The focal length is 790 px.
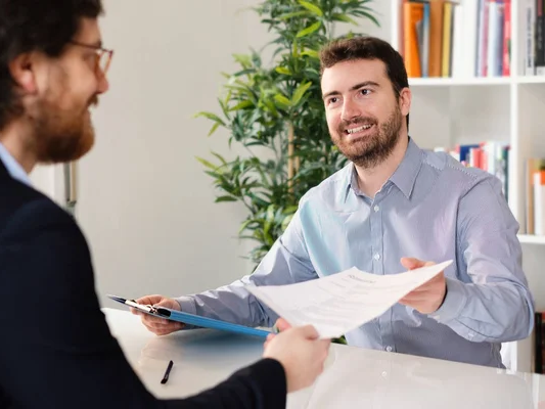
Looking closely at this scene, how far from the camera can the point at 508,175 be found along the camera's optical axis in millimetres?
2840

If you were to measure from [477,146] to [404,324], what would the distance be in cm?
129

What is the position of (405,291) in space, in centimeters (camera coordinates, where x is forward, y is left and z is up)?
(114, -19, -13)

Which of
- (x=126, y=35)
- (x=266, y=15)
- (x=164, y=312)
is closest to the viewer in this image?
(x=164, y=312)

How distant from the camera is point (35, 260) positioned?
2.49 feet

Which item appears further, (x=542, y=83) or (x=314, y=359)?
(x=542, y=83)

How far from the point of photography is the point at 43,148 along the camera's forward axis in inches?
35.2

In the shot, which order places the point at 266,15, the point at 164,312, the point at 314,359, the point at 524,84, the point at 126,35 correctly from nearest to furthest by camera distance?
the point at 314,359
the point at 164,312
the point at 524,84
the point at 126,35
the point at 266,15

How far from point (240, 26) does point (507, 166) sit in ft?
5.62

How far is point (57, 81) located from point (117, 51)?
2.59m

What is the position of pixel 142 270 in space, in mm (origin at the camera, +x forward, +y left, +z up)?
(3564, 585, -297)

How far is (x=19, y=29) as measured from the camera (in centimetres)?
81

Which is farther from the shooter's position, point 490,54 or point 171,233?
point 171,233

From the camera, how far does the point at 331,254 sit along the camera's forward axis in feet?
6.75

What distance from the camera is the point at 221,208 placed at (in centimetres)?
398

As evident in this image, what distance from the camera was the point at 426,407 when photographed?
1.21 metres

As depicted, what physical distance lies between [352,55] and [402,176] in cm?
39

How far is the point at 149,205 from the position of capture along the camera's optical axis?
11.8 feet

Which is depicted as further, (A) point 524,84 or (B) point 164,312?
(A) point 524,84

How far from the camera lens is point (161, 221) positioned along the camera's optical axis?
12.0 ft

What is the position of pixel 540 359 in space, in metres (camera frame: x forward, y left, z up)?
(2.84, -0.96, -0.55)

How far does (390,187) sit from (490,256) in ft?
1.16

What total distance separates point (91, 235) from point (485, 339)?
2051 mm
